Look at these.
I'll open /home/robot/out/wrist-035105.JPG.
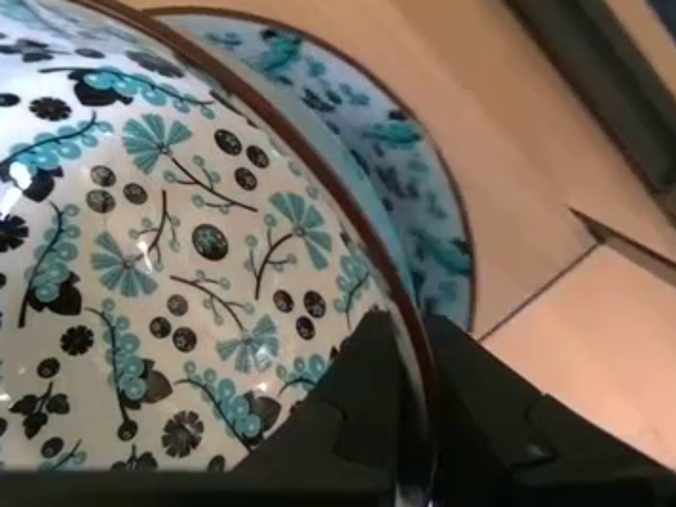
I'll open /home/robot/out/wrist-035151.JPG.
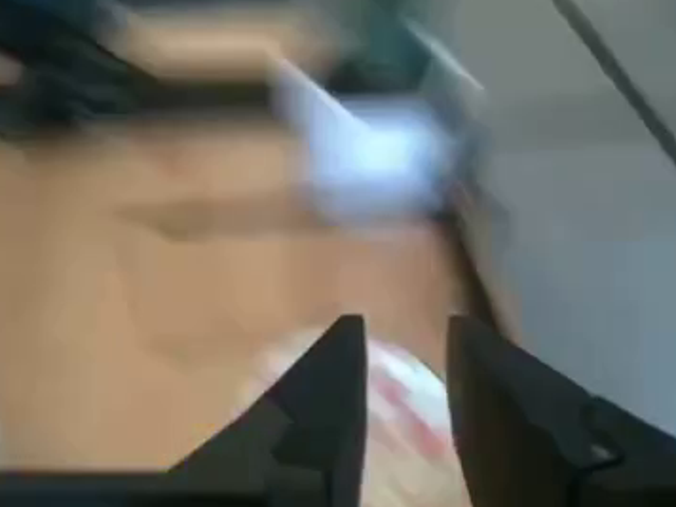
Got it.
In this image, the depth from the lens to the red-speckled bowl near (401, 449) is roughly 16.0 inches.
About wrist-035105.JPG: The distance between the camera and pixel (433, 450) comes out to 3.3 inches.
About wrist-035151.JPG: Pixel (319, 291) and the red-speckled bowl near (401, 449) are 8.6 inches apart.
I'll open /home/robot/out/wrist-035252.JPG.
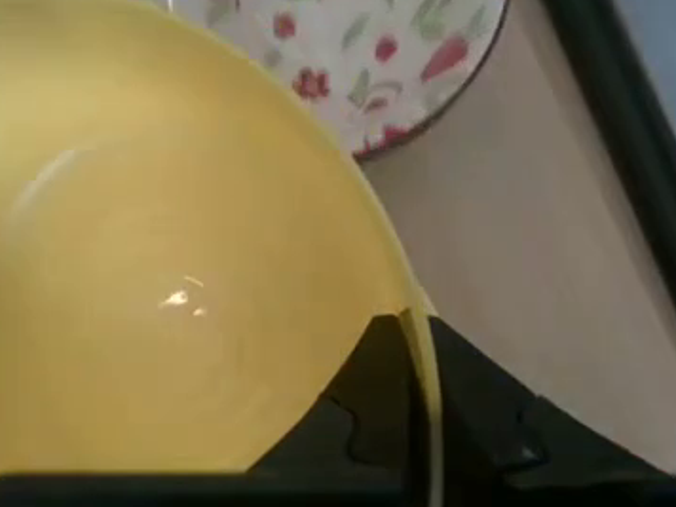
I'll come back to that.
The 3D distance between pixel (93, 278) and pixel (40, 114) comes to 1.5 inches.
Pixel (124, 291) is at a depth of 5.5 inches.
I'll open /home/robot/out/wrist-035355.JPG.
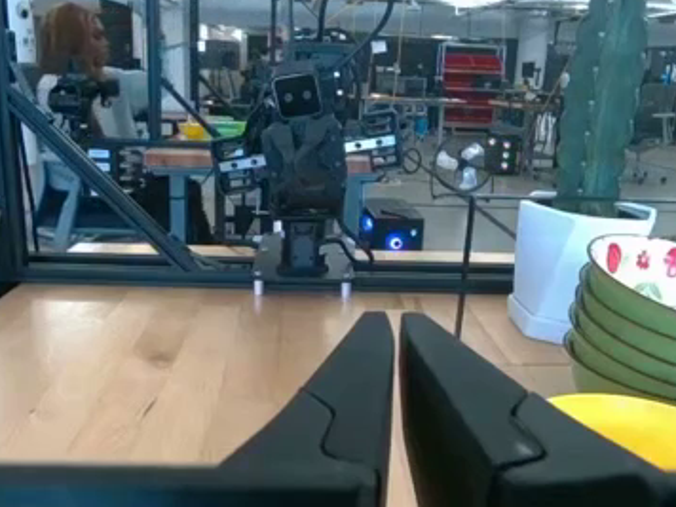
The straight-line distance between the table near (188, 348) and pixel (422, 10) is 176.0 inches.
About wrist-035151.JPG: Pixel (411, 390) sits 16.6 inches from the camera.
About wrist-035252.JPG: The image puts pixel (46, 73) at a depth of 4.8 inches.
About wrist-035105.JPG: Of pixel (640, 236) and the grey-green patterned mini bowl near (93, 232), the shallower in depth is the grey-green patterned mini bowl near (93, 232).
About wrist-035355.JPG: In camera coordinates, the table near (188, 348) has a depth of 23.9 inches.
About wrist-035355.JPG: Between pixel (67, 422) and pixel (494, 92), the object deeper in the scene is pixel (494, 92).
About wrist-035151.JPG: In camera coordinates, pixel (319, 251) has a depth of 25.0 inches.
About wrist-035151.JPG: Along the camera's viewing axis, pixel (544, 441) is 2.6 inches out.
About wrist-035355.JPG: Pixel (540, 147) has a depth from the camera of 181.1 inches.
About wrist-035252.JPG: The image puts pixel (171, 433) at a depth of 5.6 inches.
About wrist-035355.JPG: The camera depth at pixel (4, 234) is 29.7 inches.
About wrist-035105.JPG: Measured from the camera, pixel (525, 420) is 2.6 inches away.
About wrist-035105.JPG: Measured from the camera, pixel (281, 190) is 5.8 inches away.
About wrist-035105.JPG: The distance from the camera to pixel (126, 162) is 5.8 inches.
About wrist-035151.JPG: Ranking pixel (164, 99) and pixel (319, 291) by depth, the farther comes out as pixel (164, 99).
